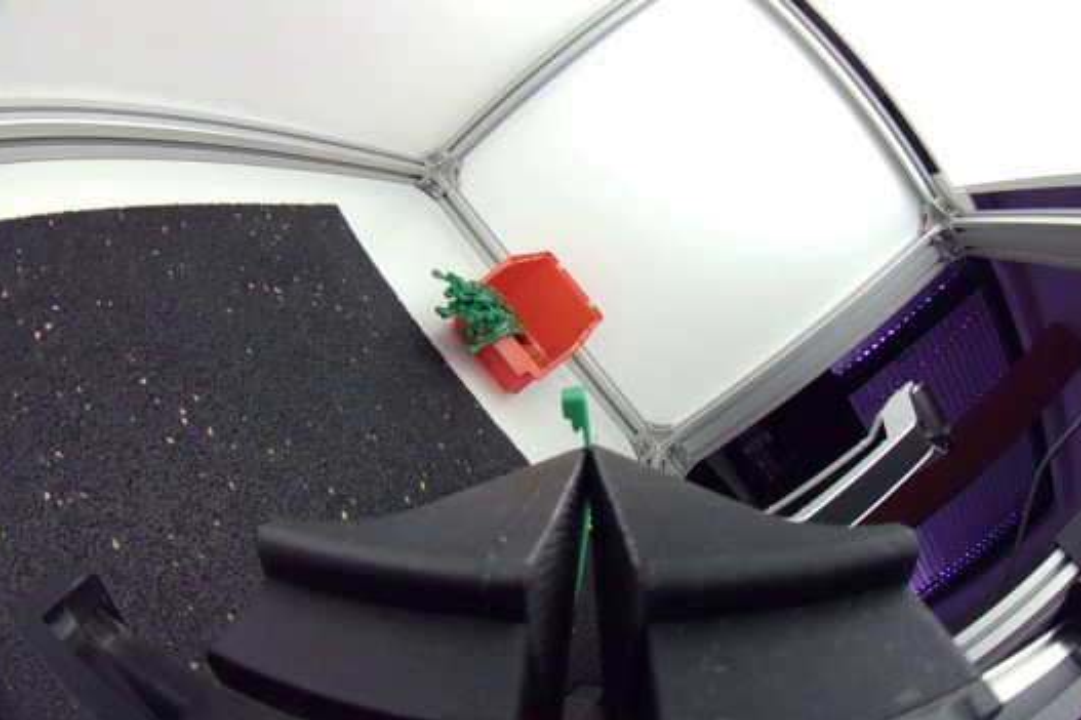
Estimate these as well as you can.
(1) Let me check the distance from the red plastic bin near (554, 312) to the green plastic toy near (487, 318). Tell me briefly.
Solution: Roughly 0.285 m.
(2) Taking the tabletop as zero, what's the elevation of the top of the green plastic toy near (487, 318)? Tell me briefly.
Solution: It reaches 0.092 m.
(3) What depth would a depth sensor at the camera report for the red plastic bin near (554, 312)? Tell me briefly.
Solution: The depth is 0.764 m.
